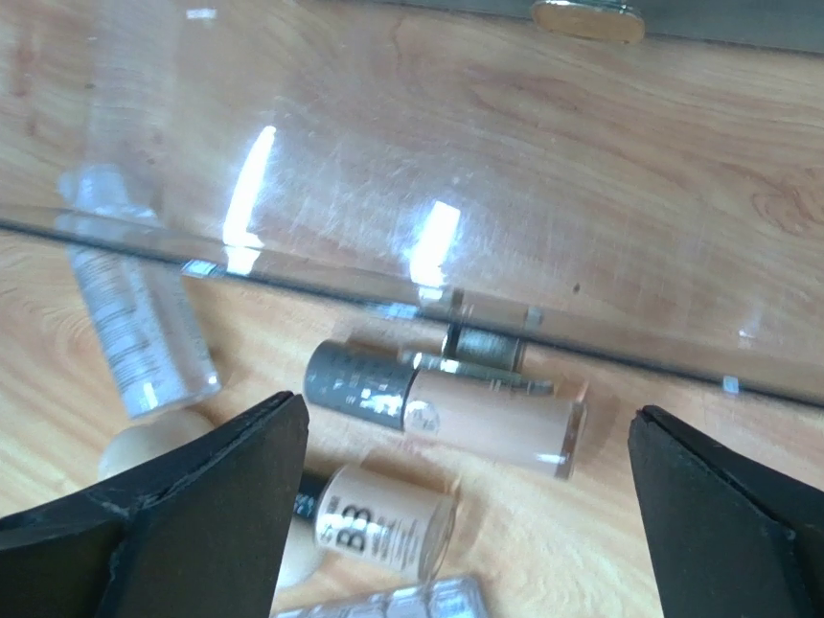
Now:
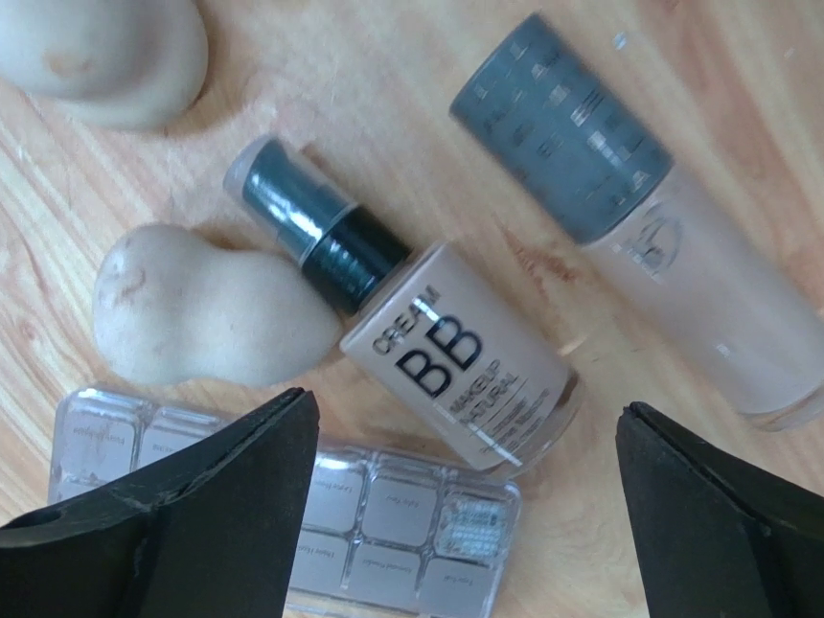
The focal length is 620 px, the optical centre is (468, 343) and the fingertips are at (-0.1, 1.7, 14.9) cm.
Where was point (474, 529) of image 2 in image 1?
[455, 616]
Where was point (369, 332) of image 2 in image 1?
[318, 532]
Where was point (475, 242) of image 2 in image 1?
[376, 451]
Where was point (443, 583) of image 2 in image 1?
out of view
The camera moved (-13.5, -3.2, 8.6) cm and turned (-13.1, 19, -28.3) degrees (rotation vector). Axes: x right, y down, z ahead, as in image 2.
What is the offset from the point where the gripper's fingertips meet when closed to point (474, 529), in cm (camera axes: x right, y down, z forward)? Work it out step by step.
Match in image 1: (455, 616)
Lens distortion: small
With the camera's turn undone = (455, 616) rotated by (13.1, -19, 28.3) degrees = (155, 391)
Parallax in x = 155 - 474 = -319 px
Pixels from centre = 155 - 468 = -313 px
Depth = (focal length * move right - pixels from centre * move ahead) / parallax = (620 * (-13.5) - (-313) * 8.6) / (-319) = (-8370 - (-2691.8)) / (-319) = -5678.2 / (-319) = 17.8 cm
Right of the camera = (x - centre x) * depth / focal length = (474 - 468) * 17.8 / 620 = 0.2 cm
Down from the camera = (y - centre y) * depth / focal length = (529 - 343) * 17.8 / 620 = 5.3 cm
Offset = (right, down, depth) - fingertips = (0.2, 5.3, 17.8) - (-0.1, 1.7, 14.9) = (0.3, 3.6, 2.9) cm
Is that point where the fingertips would close? no
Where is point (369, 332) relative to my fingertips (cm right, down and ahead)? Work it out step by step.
Match in image 1: (318, 532)
Lens distortion: small
With the camera's turn undone = (318, 532) rotated by (13.1, -19, 28.3) degrees = (37, 248)
Parallax in x = 37 - 369 = -332 px
Pixels from centre = 37 - 468 = -431 px
Depth = (focal length * move right - pixels from centre * move ahead) / parallax = (620 * (-13.5) - (-431) * 8.6) / (-332) = (-8370 - (-3706.6)) / (-332) = -4663.4 / (-332) = 14.0 cm
Right of the camera = (x - centre x) * depth / focal length = (369 - 468) * 14.0 / 620 = -2.2 cm
Down from the camera = (y - centre y) * depth / focal length = (332 - 343) * 14.0 / 620 = -0.2 cm
Offset = (right, down, depth) - fingertips = (-2.2, -0.2, 14.0) - (-0.1, 1.7, 14.9) = (-2.1, -1.9, -0.9) cm
Is that point where the fingertips would close? no
